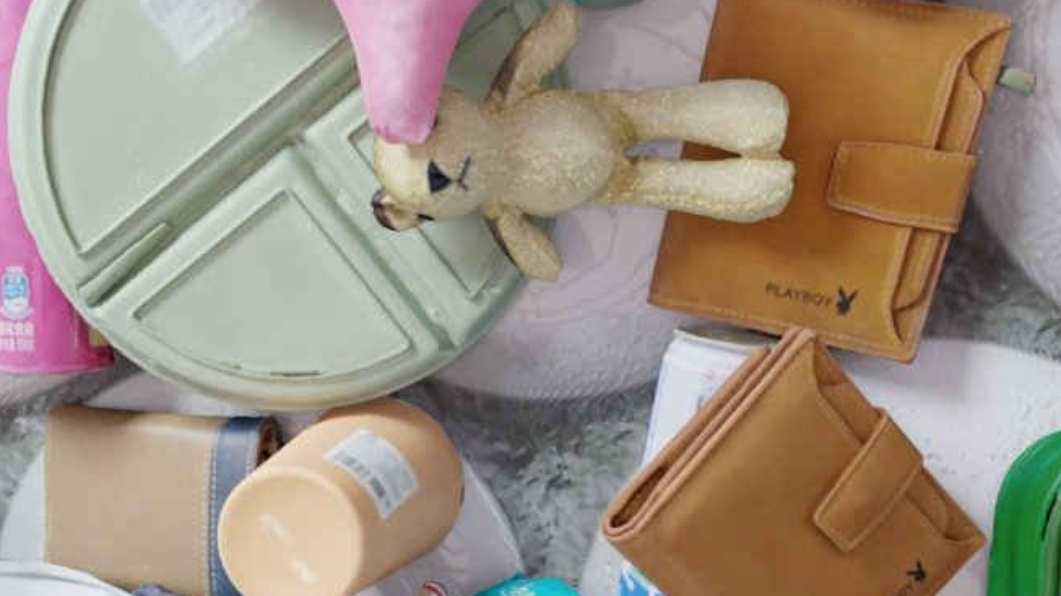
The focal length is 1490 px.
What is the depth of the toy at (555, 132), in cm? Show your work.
Edges: (440, 92), (783, 210)
True size ≈ 13.5 cm
Size in the image = √((783 - 440)² + (210 - 92)²) = 363 px
Distance from the camera = focal length · true size / size in the image = 1490 · 13.5 / 363 = 55.4 cm
